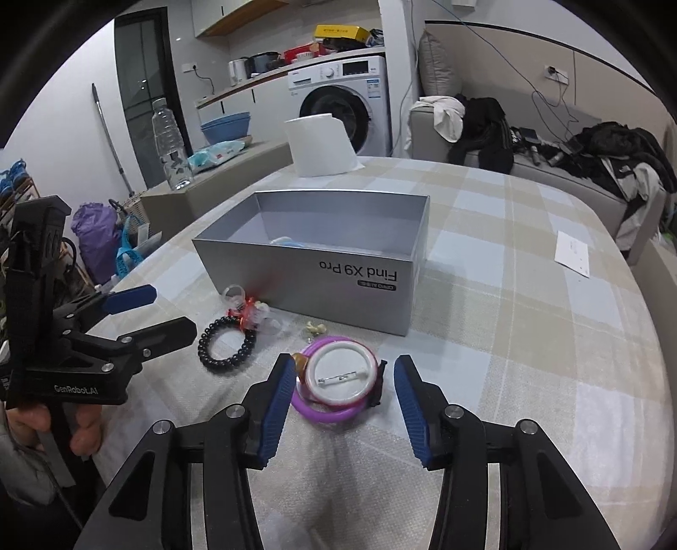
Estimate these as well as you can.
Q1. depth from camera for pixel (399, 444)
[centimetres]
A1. 12.3cm.

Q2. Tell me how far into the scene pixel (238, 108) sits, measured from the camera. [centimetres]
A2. Looks like 148.5cm.

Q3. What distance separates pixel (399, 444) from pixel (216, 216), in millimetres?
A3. ~419mm

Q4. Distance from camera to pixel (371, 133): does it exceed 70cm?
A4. yes

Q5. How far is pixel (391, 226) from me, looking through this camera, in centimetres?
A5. That's 22.6cm.

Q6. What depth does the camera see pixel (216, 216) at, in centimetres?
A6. Around 38.7cm.

